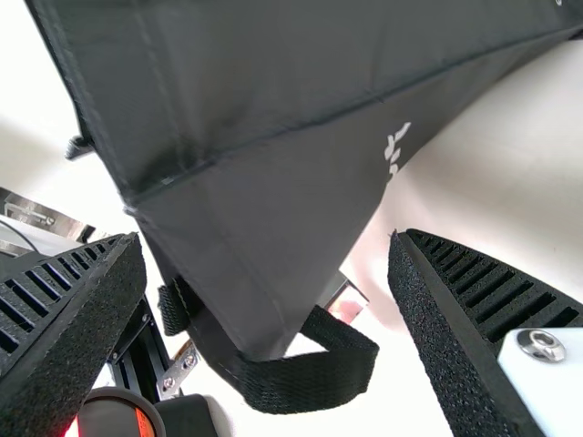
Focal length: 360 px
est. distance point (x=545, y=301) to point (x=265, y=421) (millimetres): 314
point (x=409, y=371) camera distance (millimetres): 276
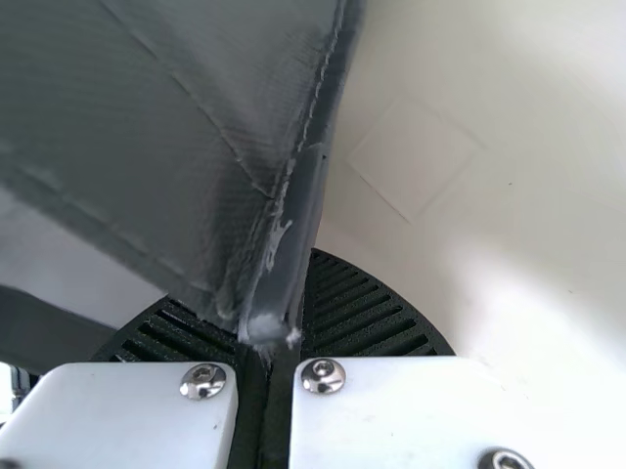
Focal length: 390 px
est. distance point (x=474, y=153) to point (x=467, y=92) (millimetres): 36
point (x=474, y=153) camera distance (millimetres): 189
